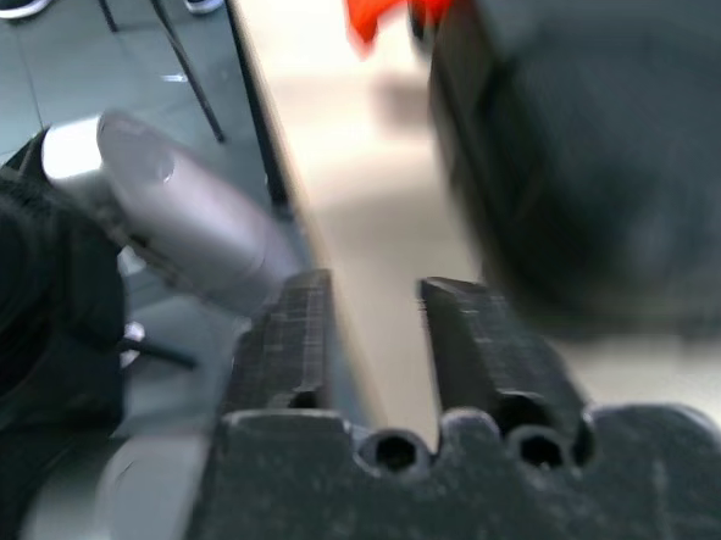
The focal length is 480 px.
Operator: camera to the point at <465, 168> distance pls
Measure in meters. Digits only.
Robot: 0.150
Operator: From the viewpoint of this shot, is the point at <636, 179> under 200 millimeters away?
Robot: yes
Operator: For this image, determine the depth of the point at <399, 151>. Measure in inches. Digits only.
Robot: 7.4
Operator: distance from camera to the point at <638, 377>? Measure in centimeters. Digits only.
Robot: 14.9
